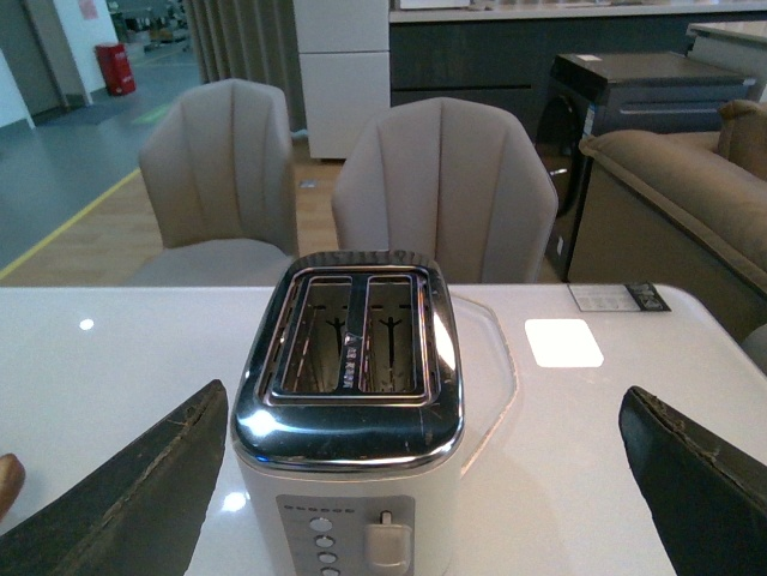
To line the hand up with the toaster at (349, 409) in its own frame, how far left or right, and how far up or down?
left: 3.0 centimeters, then down: 13.9 centimeters
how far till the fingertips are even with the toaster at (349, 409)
approximately 14.3 centimeters
